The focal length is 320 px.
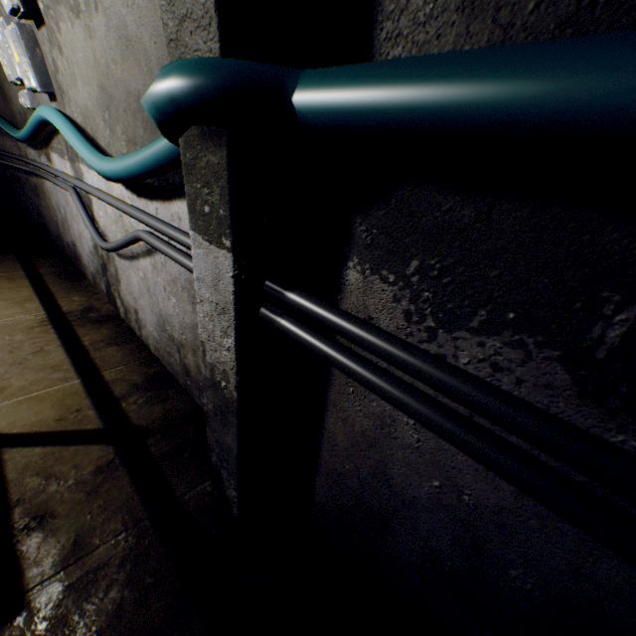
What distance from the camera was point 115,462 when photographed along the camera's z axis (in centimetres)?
167

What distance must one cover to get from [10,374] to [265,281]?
2290 mm

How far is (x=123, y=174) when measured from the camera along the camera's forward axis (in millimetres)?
1532

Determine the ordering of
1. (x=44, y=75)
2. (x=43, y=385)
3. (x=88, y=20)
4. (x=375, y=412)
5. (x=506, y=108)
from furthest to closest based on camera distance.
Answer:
(x=44, y=75), (x=43, y=385), (x=88, y=20), (x=375, y=412), (x=506, y=108)

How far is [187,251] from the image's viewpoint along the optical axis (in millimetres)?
1636

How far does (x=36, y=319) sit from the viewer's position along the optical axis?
2814 mm

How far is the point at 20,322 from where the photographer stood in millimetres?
2744

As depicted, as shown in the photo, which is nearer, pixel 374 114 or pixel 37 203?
pixel 374 114

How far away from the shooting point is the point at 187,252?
4.91ft

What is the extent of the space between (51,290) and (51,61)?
81.7 inches

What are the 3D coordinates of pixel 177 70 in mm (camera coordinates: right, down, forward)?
(-308, -543, 696)

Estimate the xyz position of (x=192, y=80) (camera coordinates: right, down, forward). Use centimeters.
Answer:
(-27, -50, 67)

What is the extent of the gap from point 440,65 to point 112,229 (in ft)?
8.92

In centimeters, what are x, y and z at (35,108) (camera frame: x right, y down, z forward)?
(-270, -200, 303)

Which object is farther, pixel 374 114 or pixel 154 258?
pixel 154 258

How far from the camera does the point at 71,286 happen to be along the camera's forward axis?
3486 millimetres

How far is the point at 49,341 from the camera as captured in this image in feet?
8.36

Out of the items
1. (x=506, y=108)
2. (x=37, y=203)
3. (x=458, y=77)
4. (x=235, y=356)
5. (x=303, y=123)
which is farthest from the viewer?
(x=37, y=203)

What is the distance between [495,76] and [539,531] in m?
0.89

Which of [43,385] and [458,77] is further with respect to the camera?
[43,385]

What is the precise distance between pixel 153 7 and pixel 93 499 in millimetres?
2072

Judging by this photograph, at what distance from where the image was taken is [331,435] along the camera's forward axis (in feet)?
3.85

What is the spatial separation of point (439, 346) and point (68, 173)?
3.86 meters
